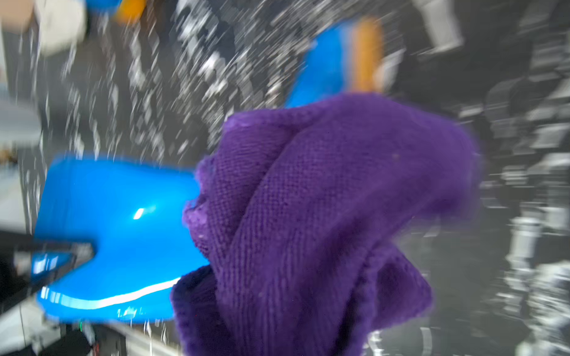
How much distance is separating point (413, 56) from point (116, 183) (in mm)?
290

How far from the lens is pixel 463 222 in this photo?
0.594 ft

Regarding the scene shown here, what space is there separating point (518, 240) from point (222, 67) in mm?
314

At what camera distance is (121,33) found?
28.6cm

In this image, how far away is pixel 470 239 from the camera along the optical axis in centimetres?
18.1

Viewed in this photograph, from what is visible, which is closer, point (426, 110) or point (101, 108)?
point (426, 110)

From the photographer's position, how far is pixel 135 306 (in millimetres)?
186

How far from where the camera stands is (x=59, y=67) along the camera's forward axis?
1.122ft

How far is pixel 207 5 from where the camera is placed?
238mm

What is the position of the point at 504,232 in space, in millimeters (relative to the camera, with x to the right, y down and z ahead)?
(175, 41, 173)

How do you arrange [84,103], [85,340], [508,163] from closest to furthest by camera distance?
[508,163] → [84,103] → [85,340]

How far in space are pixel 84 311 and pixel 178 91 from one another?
0.239 m

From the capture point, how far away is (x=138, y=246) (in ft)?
0.623

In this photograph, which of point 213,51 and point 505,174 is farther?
point 213,51

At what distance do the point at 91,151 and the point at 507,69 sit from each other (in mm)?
527

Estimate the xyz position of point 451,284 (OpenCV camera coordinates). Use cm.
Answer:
(14.6, 8.8, 18.8)

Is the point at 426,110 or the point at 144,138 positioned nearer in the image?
the point at 426,110

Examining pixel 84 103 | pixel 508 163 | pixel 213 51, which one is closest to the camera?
pixel 508 163

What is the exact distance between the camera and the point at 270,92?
224mm

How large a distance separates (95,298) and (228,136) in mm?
220

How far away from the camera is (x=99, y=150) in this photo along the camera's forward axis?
13.00 inches

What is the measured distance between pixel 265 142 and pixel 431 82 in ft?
0.599

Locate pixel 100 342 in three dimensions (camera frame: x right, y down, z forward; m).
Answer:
(-0.340, 0.283, 0.361)
